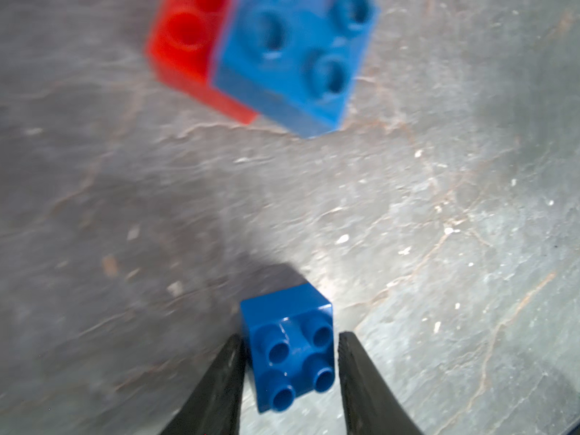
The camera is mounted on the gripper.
Question: Along the viewing direction, how far away is the surface at <230, 376>?
Answer: Maybe 77mm.

Question: What distance separates the small blue lego brick at <287, 348> from the camera?
Answer: About 83mm.

Question: camera to the surface at <484, 182> distance pls
Answer: 146mm, roughly.

